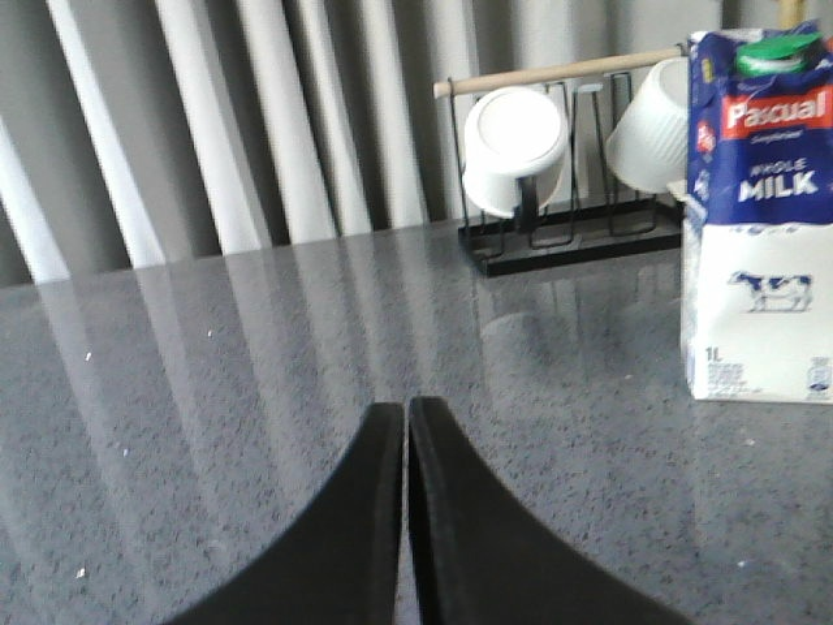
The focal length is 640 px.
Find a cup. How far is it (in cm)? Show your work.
Position in the image: (646, 143)
Endpoints: (643, 190), (650, 69)
Span in the image = √((650 - 643)² + (190 - 69)²) = 121 px
Real span ≈ 10.9 cm
Depth = focal length × real span / span in the image = 640 × 10.9 / 121 = 57.7 cm
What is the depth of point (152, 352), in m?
0.54
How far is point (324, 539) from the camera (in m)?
0.07
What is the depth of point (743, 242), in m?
0.33
